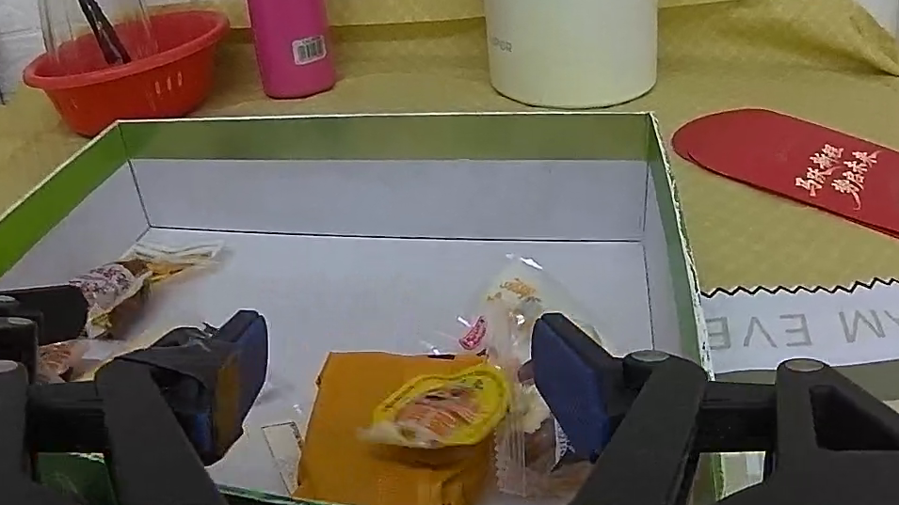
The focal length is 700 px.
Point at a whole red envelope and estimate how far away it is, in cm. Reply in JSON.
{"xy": [862, 189], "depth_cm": 33.7}
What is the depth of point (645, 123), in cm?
29.9
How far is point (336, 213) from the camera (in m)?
0.354
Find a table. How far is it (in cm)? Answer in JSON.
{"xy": [778, 29], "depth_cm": 52.1}
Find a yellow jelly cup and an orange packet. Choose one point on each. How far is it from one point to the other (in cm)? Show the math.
Yellow jelly cup: at (439, 405), depth ~ 18.5 cm
Orange packet: at (361, 450), depth ~ 18.6 cm
Gap across the image ~ 2.6 cm
Depth gap = 18.6 - 18.5 = 0.1 cm
Total distance = sqrt(gap across the image**2 + depth gap**2) = sqrt(2.6**2 + 0.1**2) = 2.6 cm
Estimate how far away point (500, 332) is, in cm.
24.2
